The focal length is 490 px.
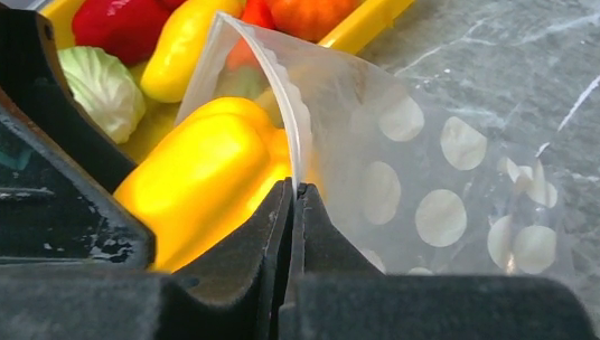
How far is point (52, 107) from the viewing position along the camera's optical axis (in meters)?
0.219

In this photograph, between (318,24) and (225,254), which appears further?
(318,24)

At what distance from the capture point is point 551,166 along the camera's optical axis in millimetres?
368

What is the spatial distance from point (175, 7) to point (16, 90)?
0.872ft

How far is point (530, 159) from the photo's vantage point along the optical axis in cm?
37.2

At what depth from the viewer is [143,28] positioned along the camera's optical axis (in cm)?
44.1

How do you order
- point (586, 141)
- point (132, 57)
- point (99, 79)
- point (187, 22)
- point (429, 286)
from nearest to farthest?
1. point (429, 286)
2. point (586, 141)
3. point (99, 79)
4. point (187, 22)
5. point (132, 57)

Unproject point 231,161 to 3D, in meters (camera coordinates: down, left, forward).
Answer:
(-0.003, 0.023, 0.161)

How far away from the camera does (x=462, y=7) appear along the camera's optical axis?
43.2 centimetres

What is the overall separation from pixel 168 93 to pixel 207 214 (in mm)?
282

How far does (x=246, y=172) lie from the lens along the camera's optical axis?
0.162m

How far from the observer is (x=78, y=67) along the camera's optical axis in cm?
39.4

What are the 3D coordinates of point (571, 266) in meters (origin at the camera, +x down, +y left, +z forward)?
(0.068, -0.191, 0.341)

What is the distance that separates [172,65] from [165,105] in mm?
54

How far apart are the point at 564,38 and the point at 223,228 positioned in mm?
370

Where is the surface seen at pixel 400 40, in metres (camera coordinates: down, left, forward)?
(-0.118, -0.092, 0.433)

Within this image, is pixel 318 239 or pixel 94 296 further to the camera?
pixel 318 239

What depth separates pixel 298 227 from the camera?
0.109 metres

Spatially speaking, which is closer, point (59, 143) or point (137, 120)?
point (59, 143)

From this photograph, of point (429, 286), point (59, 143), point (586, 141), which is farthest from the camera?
point (586, 141)

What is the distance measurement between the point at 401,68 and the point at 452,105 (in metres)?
0.057

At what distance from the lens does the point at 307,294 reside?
3.3 centimetres

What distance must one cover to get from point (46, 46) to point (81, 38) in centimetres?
24.3
